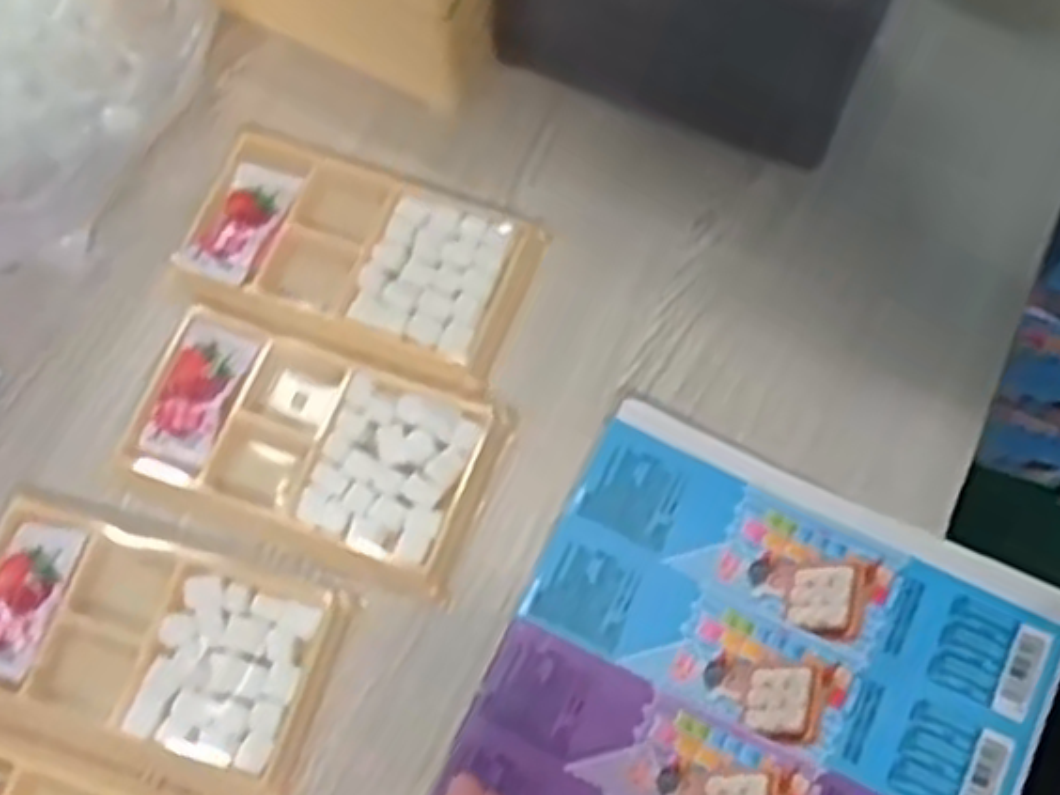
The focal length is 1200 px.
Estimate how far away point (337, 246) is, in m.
0.463
